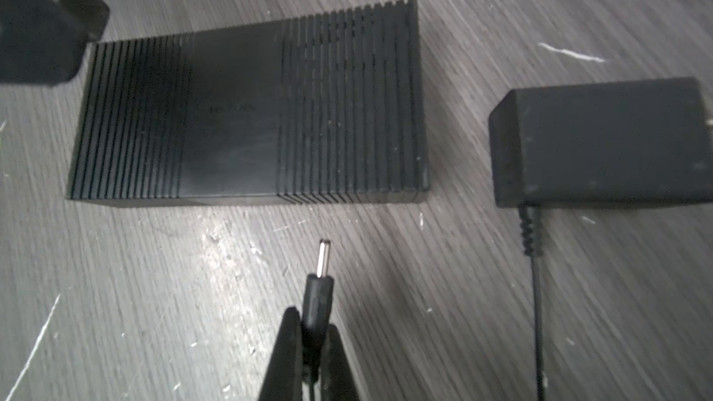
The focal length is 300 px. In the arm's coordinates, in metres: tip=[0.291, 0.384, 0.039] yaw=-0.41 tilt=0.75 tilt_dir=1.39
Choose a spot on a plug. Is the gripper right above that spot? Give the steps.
Plug: pixel (602, 144)
Spot straight below the gripper: (322, 338)
Gap right in the picture ≈ 0.085 m
Gap up in the picture ≈ 0.053 m
Picture right, in the arm's axes = (cos(yaw), sin(yaw)) = (cos(-0.41), sin(-0.41)) = (0.917, -0.399)
Picture up, in the arm's axes = (-sin(yaw), cos(yaw)) = (0.399, 0.917)
Move = gap right × picture right + gap up × picture up = 0.085 × (0.917, -0.399) + 0.053 × (0.399, 0.917) = (0.099, 0.015) m
Goal = tip + move = (0.291, 0.384) + (0.099, 0.015) = (0.390, 0.399) m
Length of the move = √(0.099² + 0.015²) = 0.100 m
Lined up (within 0.02 m)? 0.100 ≥ 0.02, so no
